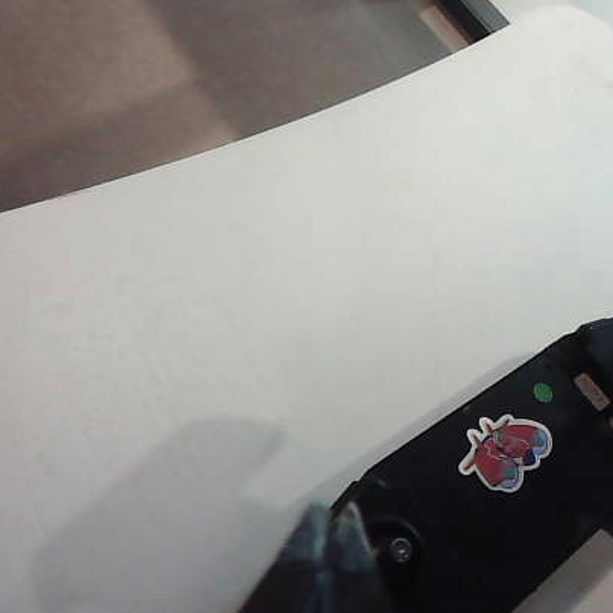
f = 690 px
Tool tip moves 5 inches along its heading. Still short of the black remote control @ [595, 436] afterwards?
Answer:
Yep
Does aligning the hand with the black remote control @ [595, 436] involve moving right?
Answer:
Yep
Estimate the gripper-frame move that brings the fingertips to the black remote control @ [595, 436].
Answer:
Right 4.2 inches, then down 6.5 inches, then forward 7.7 inches
